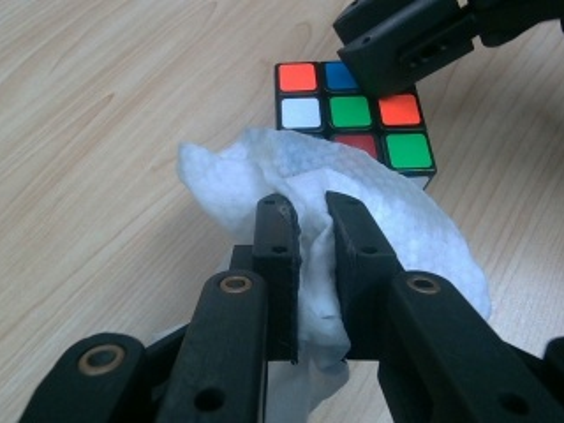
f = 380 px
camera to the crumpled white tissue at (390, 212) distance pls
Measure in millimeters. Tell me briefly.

Roughly 99 millimeters from the viewpoint.

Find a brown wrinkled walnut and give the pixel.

This image doesn't seem to have a brown wrinkled walnut in it.

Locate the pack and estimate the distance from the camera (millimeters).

The camera can't see the pack from here.

